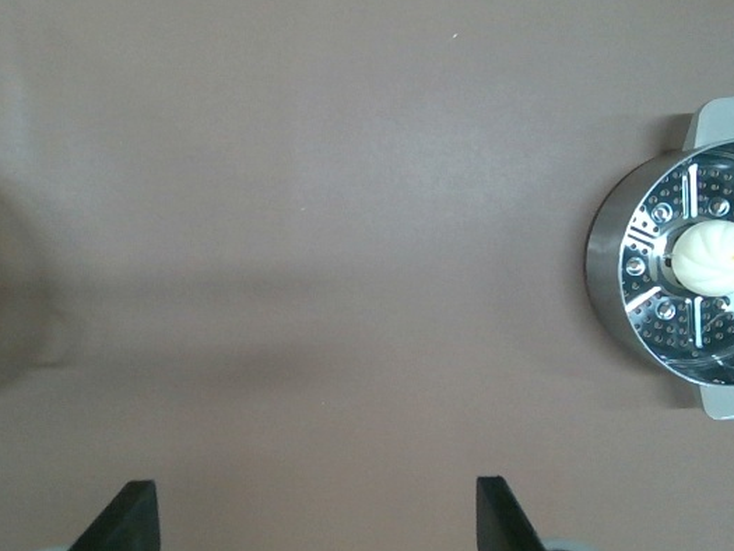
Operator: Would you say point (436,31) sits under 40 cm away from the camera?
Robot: No
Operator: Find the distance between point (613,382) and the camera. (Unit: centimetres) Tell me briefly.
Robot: Relative to the camera, point (613,382) sits at a depth of 60.2 cm.
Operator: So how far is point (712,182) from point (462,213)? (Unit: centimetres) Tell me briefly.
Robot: The 3D distance between point (712,182) and point (462,213) comes to 26.3 cm.
